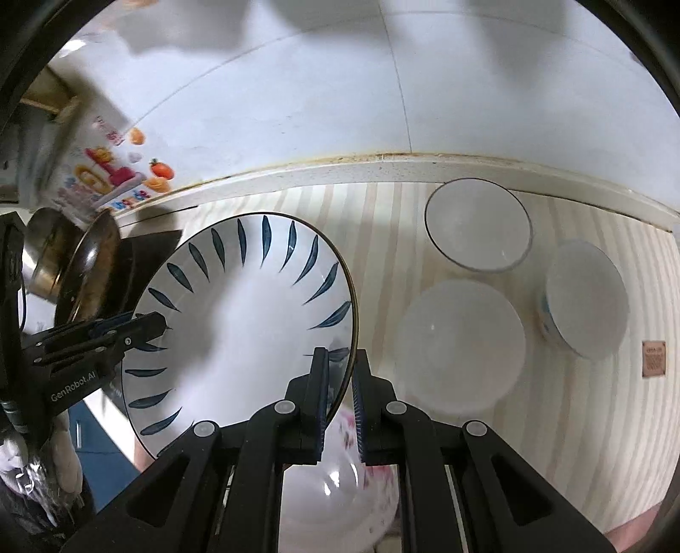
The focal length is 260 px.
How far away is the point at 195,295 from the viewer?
0.17m

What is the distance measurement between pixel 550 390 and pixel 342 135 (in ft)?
1.35

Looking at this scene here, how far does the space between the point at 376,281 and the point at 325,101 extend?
233mm

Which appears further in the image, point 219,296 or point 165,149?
point 165,149

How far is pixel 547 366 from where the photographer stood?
8.63 inches

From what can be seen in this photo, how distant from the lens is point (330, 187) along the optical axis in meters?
0.40

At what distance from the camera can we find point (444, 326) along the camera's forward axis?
0.25 meters

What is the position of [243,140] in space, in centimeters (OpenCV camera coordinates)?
(-14.4, -22.4, 33.3)

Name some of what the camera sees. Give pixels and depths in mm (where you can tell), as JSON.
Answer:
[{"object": "striped counter", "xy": [574, 404]}, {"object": "floral-patterned bowl", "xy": [340, 489], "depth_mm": 222}]

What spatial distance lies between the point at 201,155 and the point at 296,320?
1.302ft

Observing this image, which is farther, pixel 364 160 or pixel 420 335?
pixel 364 160

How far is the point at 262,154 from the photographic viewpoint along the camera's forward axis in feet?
1.19

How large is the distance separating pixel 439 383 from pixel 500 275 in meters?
0.15

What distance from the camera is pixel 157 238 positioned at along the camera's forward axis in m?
0.52

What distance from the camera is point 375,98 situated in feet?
0.78

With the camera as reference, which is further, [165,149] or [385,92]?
[165,149]

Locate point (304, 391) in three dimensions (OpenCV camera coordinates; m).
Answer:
(-0.012, 0.036, 0.086)

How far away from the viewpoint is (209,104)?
0.860 ft
